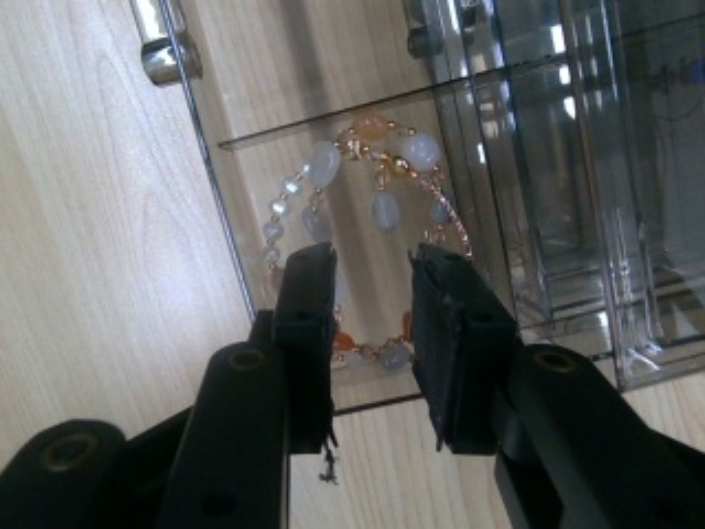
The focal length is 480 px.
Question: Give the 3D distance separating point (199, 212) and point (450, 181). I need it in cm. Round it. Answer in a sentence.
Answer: Taking depth into account, point (199, 212) and point (450, 181) are 11 centimetres apart.

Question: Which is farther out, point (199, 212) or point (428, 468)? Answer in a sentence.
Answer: Between point (428, 468) and point (199, 212), the one that lies farther from the camera is point (428, 468).

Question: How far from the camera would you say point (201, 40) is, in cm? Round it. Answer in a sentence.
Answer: Relative to the camera, point (201, 40) sits at a depth of 19 centimetres.

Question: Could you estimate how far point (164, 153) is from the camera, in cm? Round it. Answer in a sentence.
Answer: From the lens, point (164, 153) is about 20 centimetres away.

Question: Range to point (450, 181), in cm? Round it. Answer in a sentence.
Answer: In this image, the depth of point (450, 181) is roughly 21 centimetres.

